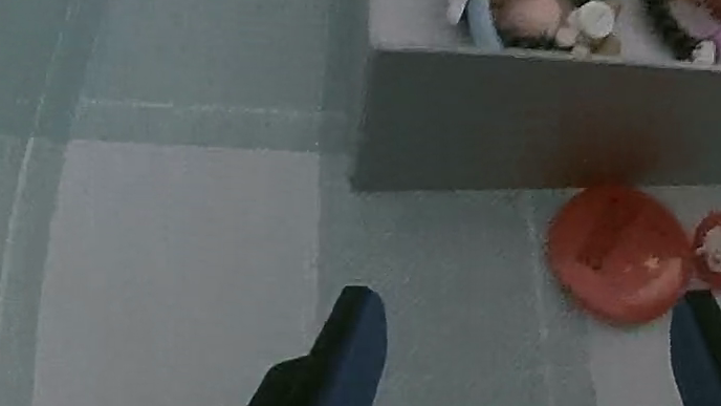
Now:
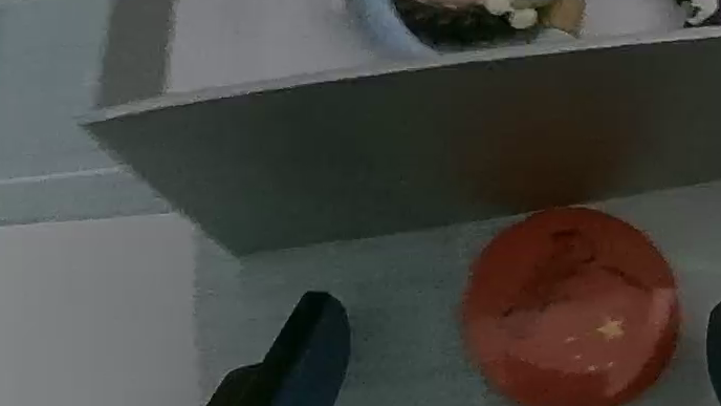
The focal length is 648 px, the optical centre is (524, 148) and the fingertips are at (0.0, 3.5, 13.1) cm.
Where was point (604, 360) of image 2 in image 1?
[635, 290]
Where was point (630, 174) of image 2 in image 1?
[650, 172]
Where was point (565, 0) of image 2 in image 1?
[608, 44]
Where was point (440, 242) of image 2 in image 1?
[508, 201]
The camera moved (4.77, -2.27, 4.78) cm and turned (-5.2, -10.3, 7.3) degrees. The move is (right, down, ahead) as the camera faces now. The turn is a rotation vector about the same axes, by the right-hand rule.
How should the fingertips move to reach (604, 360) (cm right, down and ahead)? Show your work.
Match in image 1: (635, 290)
Lens distortion: small
Without the rotation = (635, 290) rotated by (5.2, 10.3, -7.3) degrees = (772, 212)
Shift in x = 772 − 604 = 168 px
Pixels from centre = 772 − 524 = 248 px
Depth = (focal length × move right − pixels from centre × move ahead) / shift = (648 × 4.77 − 248 × 4.78) / 168 = (3090.96 − 1185.44) / 168 = 1905.52 / 168 = 11.3 cm
Right of the camera ≈ 1.5 cm
Down from the camera ≈ 3.9 cm
Offset = (right, down, depth) − fingertips = (1.5, 3.9, 11.3) − (0.0, 3.5, 13.1) = (1.5, 0.4, -1.8) cm
Between the fingers? yes
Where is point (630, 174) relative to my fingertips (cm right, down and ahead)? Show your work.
Match in image 1: (650, 172)
Lens distortion: small
Without the rotation = (650, 172) rotated by (5.2, 10.3, -7.3) degrees = (775, 88)
Shift in x = 775 − 630 = 145 px
Pixels from centre = 775 − 524 = 251 px
Depth = (focal length × move right − pixels from centre × move ahead) / shift = (648 × 4.77 − 251 × 4.78) / 145 = (3090.96 − 1199.78) / 145 = 1891.18 / 145 = 13.0 cm
Right of the camera = (x − centre x) × depth / focal length = (630 − 524) × 13.0 / 648 = 2.1 cm
Down from the camera = (y − centre y) × depth / focal length = (174 − 148) × 13.0 / 648 = 0.5 cm
Offset = (right, down, depth) − fingertips = (2.1, 0.5, 13.0) − (0.0, 3.5, 13.1) = (2.1, -3.0, -0.1) cm
Between the fingers? no
